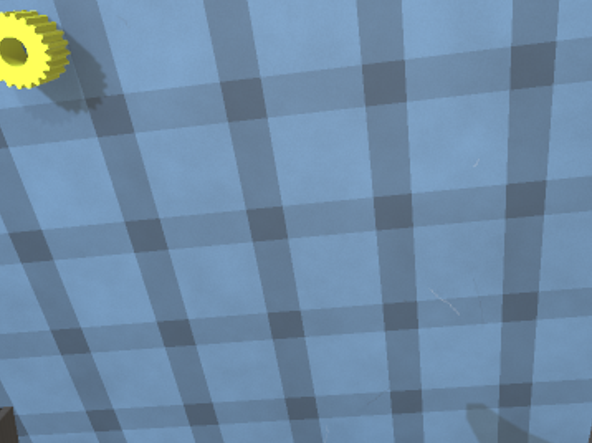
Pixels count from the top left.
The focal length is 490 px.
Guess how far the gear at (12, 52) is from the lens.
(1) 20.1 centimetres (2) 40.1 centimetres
(1)
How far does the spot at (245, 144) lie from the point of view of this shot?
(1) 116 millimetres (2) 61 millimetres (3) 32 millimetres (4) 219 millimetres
(4)
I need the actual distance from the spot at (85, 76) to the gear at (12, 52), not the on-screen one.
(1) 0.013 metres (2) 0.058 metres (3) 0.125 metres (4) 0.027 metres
(4)
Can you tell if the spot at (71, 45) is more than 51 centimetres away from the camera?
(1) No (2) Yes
(1)
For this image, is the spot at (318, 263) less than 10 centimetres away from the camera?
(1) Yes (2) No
(2)
